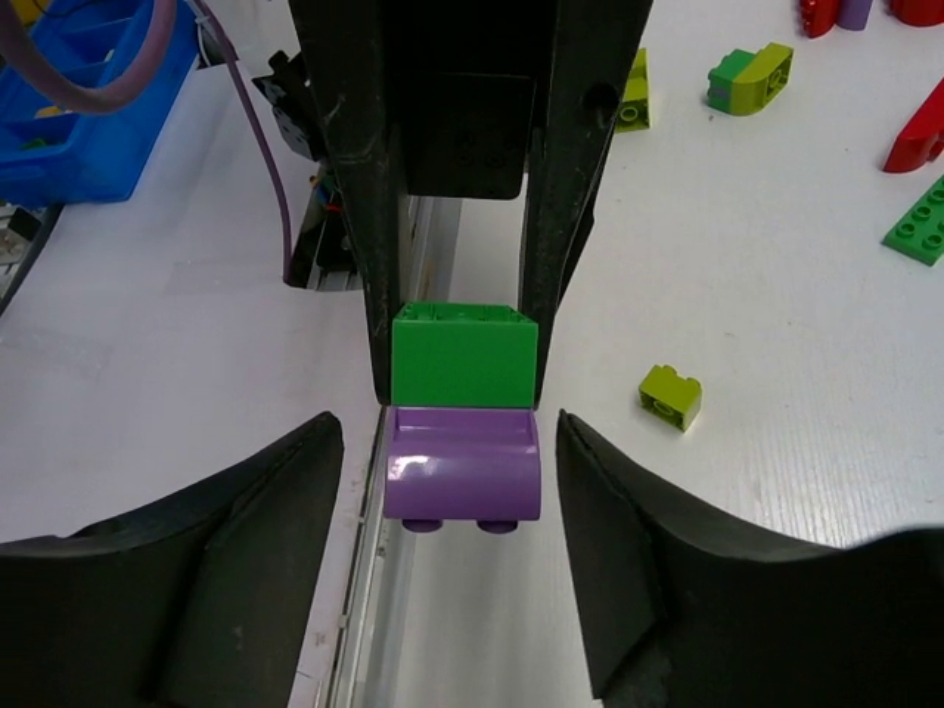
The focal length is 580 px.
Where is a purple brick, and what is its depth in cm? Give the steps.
Pixel: (460, 463)
Endpoints: (386, 468), (540, 470)
Span in pixels = √((540 - 386)² + (470 - 468)²) = 154 px
Real span ≈ 3.1 cm
Depth = focal length · real span / span in pixels = 580 · 3.1 / 154 = 11.7 cm
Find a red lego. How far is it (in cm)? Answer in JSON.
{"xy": [919, 143], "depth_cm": 37.1}
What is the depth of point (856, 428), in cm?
32.9
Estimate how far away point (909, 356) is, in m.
0.338
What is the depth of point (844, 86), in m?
0.438
